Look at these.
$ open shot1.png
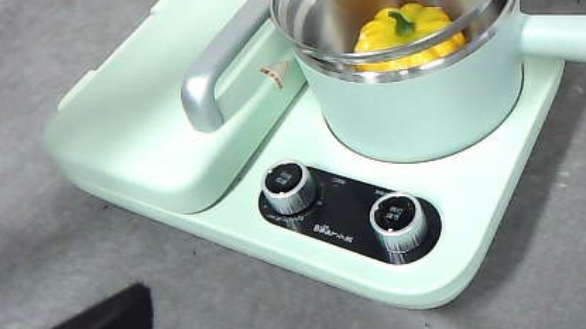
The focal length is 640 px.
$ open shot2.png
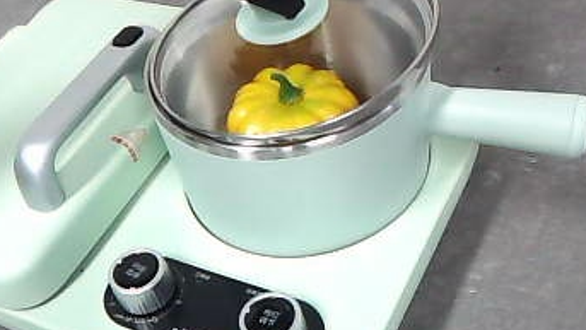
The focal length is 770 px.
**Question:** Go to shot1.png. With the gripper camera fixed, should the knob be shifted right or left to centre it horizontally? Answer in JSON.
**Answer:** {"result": "left"}

